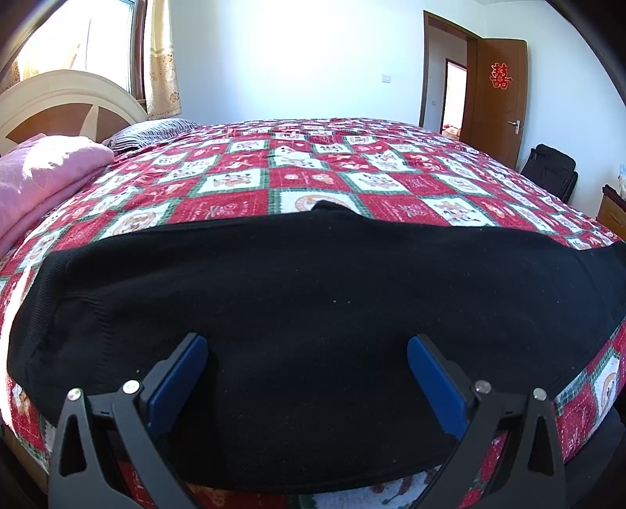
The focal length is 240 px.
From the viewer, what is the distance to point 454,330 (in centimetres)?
11.0

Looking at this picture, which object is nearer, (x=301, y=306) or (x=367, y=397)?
(x=367, y=397)

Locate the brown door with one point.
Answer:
(496, 98)

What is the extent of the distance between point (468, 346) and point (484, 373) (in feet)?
0.060

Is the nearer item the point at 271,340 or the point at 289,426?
the point at 289,426

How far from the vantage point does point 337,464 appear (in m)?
0.068

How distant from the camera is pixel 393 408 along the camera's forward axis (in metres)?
0.084

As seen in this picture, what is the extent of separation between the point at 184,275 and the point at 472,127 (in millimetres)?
3298

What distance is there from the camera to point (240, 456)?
70 mm

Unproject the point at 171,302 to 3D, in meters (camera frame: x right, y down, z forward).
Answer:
(-0.074, 0.019, 0.116)

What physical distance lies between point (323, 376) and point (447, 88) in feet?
16.489

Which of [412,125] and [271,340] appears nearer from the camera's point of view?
[271,340]

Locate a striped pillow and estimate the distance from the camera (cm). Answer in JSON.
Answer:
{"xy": [152, 130], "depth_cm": 83.4}

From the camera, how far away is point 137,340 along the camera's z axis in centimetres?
10.0

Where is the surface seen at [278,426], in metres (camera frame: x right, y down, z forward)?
(-0.011, 0.063, 0.080)

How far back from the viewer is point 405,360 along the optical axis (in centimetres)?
9.9

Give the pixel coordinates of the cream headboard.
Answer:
(65, 98)

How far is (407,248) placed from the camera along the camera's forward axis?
14.9cm

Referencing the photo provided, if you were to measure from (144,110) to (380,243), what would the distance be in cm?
182.9

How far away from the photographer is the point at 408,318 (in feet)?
0.379

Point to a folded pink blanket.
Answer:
(46, 172)
